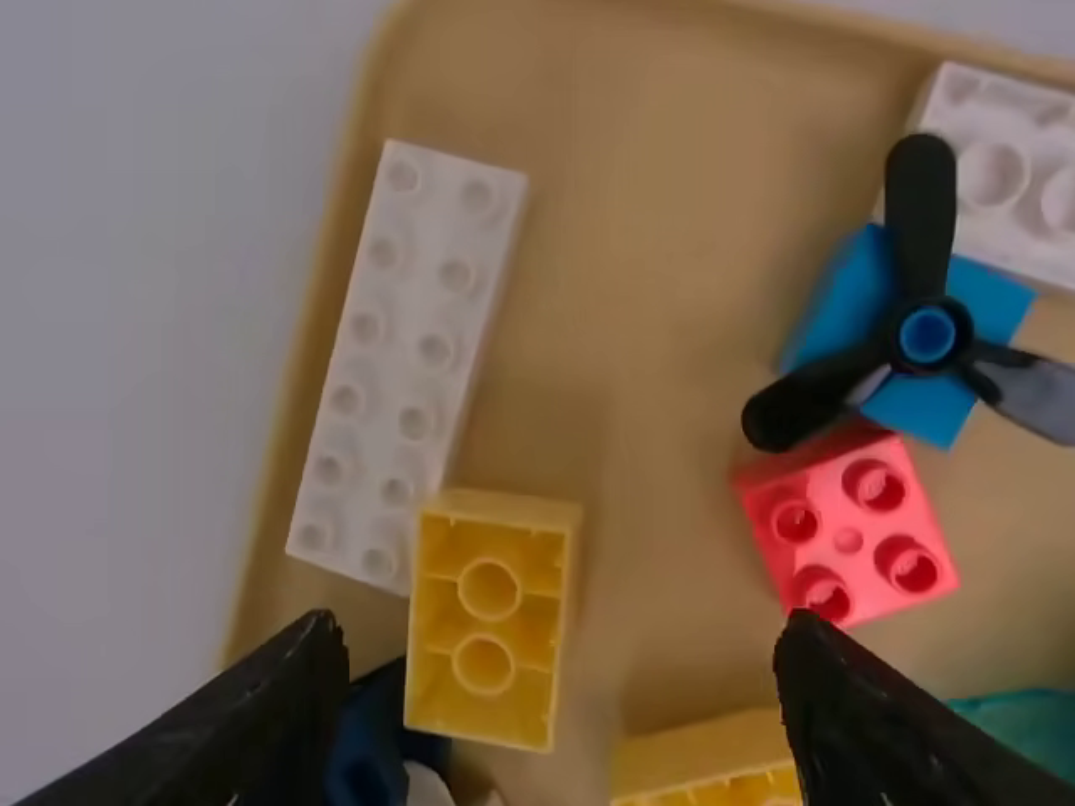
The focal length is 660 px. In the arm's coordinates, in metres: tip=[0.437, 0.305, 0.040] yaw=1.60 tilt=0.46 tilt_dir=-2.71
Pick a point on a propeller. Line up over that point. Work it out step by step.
Propeller: at (924, 336)
Spot straight below the gripper: (601, 549)
Error right in the picture ≈ 0.059 m
Error up in the picture ≈ 0.046 m
Picture right, in the arm's axes = (cos(yaw), sin(yaw)) = (cos(1.60), sin(1.60)) = (-0.029, 1.000)
Picture up, in the arm's axes = (-sin(yaw), cos(yaw)) = (-1.000, -0.029)
Move = error right · picture right + error up · picture up = 0.059 · (-0.029, 1.000) + 0.046 · (-1.000, -0.029) = (-0.048, 0.058) m
Goal = tip + move = (0.437, 0.305) + (-0.048, 0.058) = (0.389, 0.363) m
Length of the move = √((-0.048)² + 0.058²) = 0.075 m
Lined up before the move (within 0.02 m)? 0.075 ≥ 0.02, so no
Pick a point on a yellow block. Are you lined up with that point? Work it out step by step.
Yellow block: at (494, 563)
Spot straight below the gripper: (601, 549)
Error right in the picture ≈ -0.019 m
Error up in the picture ≈ 0.002 m
Picture right, in the arm's axes = (cos(yaw), sin(yaw)) = (cos(1.60), sin(1.60)) = (-0.029, 1.000)
Picture up, in the arm's axes = (-sin(yaw), cos(yaw)) = (-1.000, -0.029)
Move = error right · picture right + error up · picture up = -0.019 · (-0.029, 1.000) + 0.002 · (-1.000, -0.029) = (-0.001, -0.019) m
Goal = tip + move = (0.437, 0.305) + (-0.001, -0.019) = (0.436, 0.286) m
Length of the move = √((-0.001)² + (-0.019)²) = 0.019 m
Lined up (within 0.02 m)? 0.019 < 0.02, so yes
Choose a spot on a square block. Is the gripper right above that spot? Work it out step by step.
Square block: at (928, 410)
Spot straight below the gripper: (601, 549)
Error right in the picture ≈ 0.062 m
Error up in the picture ≈ 0.033 m
Picture right, in the arm's axes = (cos(yaw), sin(yaw)) = (cos(1.60), sin(1.60)) = (-0.029, 1.000)
Picture up, in the arm's axes = (-sin(yaw), cos(yaw)) = (-1.000, -0.029)
Move = error right · picture right + error up · picture up = 0.062 · (-0.029, 1.000) + 0.033 · (-1.000, -0.029) = (-0.035, 0.061) m
Goal = tip + move = (0.437, 0.305) + (-0.035, 0.061) = (0.402, 0.366) m
Length of the move = √((-0.035)² + 0.061²) = 0.070 m
Lined up (within 0.02 m)? 0.070 ≥ 0.02, so no
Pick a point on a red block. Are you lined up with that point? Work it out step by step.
Red block: at (849, 538)
Spot straight below the gripper: (601, 549)
Error right in the picture ≈ 0.049 m
Error up in the picture ≈ 0.009 m
Picture right, in the arm's axes = (cos(yaw), sin(yaw)) = (cos(1.60), sin(1.60)) = (-0.029, 1.000)
Picture up, in the arm's axes = (-sin(yaw), cos(yaw)) = (-1.000, -0.029)
Move = error right · picture right + error up · picture up = 0.049 · (-0.029, 1.000) + 0.009 · (-1.000, -0.029) = (-0.010, 0.049) m
Goal = tip + move = (0.437, 0.305) + (-0.010, 0.049) = (0.427, 0.354) m
Length of the move = √((-0.010)² + 0.049²) = 0.050 m
Lined up (within 0.02 m)? 0.050 ≥ 0.02, so no
